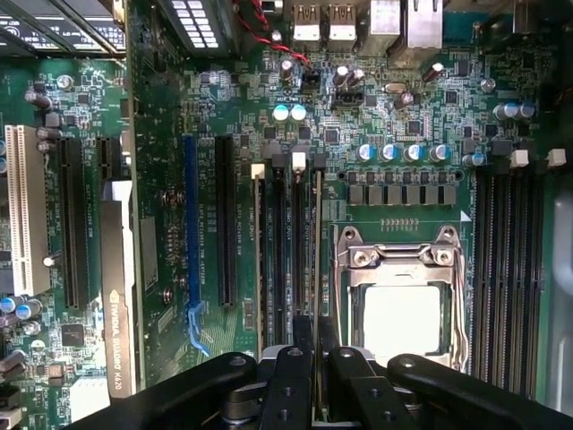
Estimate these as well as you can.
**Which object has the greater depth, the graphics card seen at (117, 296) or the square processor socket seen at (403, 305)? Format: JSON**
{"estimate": "square processor socket"}

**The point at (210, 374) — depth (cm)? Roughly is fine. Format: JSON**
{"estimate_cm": 9}

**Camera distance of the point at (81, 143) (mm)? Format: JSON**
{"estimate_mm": 186}

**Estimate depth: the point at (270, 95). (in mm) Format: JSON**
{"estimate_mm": 189}

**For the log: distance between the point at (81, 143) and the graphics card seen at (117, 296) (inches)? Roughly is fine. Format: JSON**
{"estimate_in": 4}

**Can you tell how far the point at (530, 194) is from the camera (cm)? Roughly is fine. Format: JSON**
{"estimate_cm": 20}

